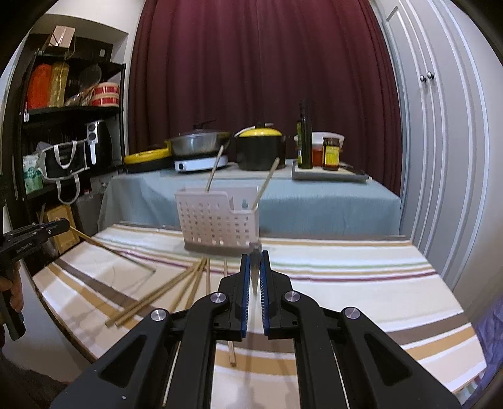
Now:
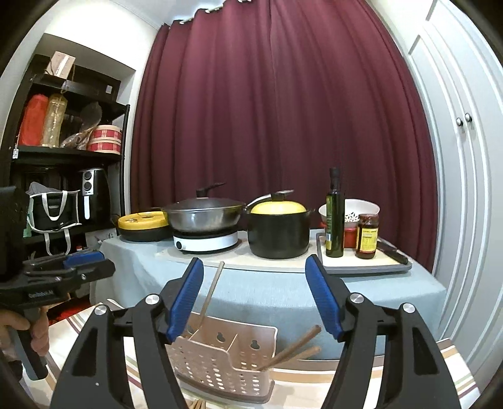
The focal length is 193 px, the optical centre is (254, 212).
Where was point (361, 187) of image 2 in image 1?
[333, 125]
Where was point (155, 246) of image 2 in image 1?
[158, 173]
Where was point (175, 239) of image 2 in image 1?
[177, 163]
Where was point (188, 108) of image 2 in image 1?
[181, 62]
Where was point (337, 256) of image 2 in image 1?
[307, 168]
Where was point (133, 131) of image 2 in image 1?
[129, 86]
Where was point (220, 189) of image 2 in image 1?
[210, 128]
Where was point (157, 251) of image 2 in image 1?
[160, 177]
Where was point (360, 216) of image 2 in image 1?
[324, 138]
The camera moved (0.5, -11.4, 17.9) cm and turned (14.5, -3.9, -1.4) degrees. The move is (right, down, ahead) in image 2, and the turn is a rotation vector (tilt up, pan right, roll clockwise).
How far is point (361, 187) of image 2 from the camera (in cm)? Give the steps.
Match in image 1: (333, 125)
Lens distortion: too large to triangulate
Estimated depth ≈ 82.7 cm
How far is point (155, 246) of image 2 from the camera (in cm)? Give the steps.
Match in image 1: (158, 173)
Lens distortion: too large to triangulate
Estimated depth ≈ 69.2 cm
